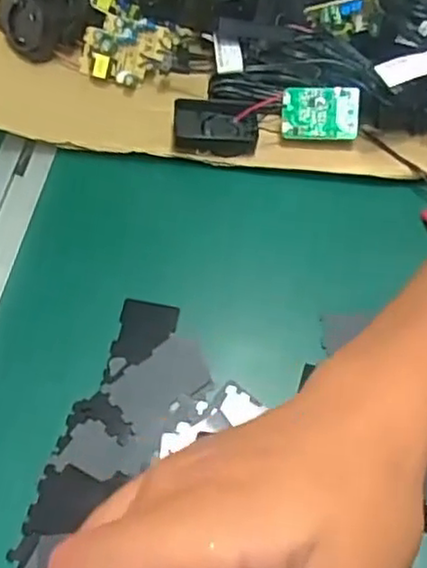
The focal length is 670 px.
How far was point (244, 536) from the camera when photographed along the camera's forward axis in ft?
0.67

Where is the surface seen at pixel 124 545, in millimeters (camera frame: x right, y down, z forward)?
(-27, 77, 204)

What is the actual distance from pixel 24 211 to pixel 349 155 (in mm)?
225

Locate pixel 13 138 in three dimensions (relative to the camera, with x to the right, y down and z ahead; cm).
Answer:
(-14.1, -10.4, 46.4)

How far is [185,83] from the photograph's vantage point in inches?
19.73

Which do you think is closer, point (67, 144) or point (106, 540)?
point (106, 540)

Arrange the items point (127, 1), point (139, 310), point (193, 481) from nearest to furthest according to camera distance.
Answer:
1. point (193, 481)
2. point (139, 310)
3. point (127, 1)

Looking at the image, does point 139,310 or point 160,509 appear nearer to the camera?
point 160,509

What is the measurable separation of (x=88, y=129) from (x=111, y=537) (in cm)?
32.9

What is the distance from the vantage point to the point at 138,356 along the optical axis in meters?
0.38

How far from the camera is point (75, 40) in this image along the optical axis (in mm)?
506

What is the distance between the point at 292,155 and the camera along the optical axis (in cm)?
46.4

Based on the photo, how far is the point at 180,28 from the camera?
52.0 centimetres

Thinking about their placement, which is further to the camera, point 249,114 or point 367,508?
point 249,114

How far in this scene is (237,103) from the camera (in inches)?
18.86

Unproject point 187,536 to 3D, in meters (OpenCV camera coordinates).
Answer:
(-0.008, 0.075, 0.204)

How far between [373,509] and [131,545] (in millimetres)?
79

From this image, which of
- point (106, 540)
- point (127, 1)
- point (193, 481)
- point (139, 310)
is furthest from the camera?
point (127, 1)

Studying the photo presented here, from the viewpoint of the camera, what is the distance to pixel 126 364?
0.38 m

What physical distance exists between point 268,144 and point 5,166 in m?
0.19

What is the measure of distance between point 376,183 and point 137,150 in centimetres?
16.9

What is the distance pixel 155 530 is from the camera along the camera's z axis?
208 millimetres

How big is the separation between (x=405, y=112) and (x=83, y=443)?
312 mm
